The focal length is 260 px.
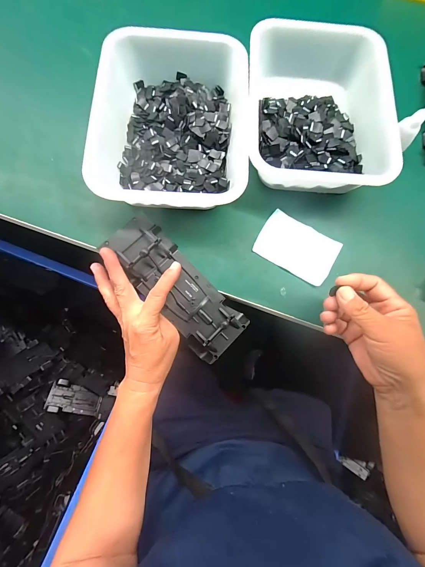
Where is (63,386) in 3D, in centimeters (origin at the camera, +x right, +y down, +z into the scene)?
(-41.0, 28.3, 72.6)

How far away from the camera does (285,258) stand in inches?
13.59

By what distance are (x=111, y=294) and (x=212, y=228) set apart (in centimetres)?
15.4

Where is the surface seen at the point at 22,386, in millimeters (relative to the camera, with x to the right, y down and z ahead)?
(-501, 272, 696)

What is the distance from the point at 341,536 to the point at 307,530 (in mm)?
27

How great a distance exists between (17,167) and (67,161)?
67 mm

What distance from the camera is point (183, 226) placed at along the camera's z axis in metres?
0.35

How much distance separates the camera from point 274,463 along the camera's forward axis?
356 mm

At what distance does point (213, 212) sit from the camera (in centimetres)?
35.8

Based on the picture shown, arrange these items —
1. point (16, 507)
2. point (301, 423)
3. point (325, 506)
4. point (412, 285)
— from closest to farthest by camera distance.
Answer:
point (325, 506) < point (412, 285) < point (301, 423) < point (16, 507)

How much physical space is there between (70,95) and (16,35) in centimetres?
15.1

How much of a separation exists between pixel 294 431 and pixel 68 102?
58.8 centimetres

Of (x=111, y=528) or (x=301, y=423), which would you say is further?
(x=301, y=423)

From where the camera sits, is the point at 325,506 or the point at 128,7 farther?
the point at 128,7

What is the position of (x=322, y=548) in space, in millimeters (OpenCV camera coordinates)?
(89, 215, 213)

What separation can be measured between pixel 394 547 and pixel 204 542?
16.4 centimetres

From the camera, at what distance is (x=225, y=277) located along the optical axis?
34.2cm

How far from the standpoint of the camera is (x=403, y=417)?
0.26 m

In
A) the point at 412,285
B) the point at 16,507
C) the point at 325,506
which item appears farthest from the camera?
the point at 16,507

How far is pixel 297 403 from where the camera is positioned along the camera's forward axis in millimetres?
466

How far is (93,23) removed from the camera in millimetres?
423

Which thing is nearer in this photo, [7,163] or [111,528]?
[111,528]

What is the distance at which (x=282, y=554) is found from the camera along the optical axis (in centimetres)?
20.9
